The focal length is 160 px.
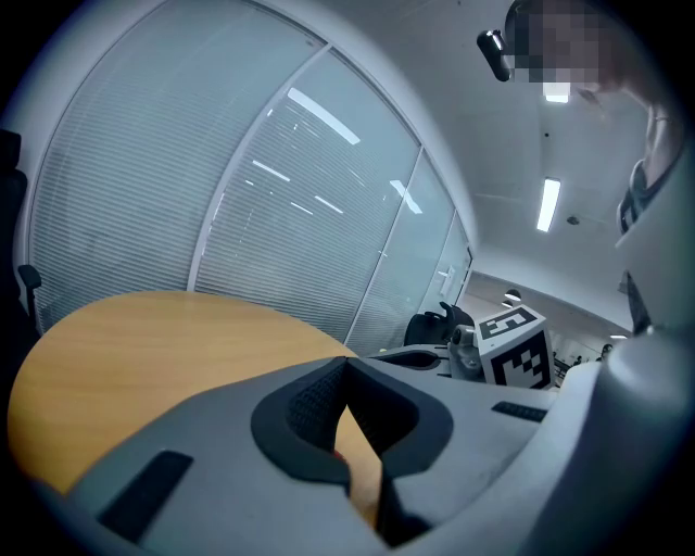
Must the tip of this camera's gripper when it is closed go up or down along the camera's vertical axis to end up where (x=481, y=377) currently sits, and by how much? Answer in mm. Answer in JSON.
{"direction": "down", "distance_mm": 33}

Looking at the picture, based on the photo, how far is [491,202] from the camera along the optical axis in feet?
7.37

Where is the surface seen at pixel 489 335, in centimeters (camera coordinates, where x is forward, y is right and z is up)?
(11.9, 13.2, -5.2)

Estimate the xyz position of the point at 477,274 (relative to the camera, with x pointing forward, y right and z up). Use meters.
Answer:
(3.189, 3.005, 0.113)

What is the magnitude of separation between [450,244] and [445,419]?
2487mm

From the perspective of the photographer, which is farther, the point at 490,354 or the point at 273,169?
the point at 273,169

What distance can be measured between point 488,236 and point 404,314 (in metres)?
2.96

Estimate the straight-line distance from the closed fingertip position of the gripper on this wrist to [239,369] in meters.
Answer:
0.41

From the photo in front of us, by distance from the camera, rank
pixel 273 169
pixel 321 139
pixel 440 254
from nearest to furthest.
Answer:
1. pixel 273 169
2. pixel 321 139
3. pixel 440 254

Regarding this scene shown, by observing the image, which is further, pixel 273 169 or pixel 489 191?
pixel 489 191

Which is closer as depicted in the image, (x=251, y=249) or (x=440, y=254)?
(x=251, y=249)

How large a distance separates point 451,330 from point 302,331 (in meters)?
0.63

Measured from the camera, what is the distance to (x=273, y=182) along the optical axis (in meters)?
0.68

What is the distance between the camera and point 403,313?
1.75 meters

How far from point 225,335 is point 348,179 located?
0.99m

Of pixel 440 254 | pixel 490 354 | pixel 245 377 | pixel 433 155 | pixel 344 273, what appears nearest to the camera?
pixel 490 354

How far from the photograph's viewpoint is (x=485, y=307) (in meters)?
3.48

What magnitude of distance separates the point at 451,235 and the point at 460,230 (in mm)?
424

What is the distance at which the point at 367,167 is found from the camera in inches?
37.33

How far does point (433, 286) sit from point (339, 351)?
1837 mm

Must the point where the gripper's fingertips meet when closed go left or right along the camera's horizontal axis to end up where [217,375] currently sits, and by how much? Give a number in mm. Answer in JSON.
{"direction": "left", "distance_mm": 313}

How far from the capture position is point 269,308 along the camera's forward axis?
0.79 m

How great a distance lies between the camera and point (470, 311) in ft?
12.37

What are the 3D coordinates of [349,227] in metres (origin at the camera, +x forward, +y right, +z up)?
(1.009, 0.017, 0.327)

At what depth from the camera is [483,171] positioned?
185.6 centimetres

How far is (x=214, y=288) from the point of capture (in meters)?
0.66

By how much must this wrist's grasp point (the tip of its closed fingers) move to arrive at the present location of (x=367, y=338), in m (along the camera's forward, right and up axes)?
(1.374, 0.191, -0.504)
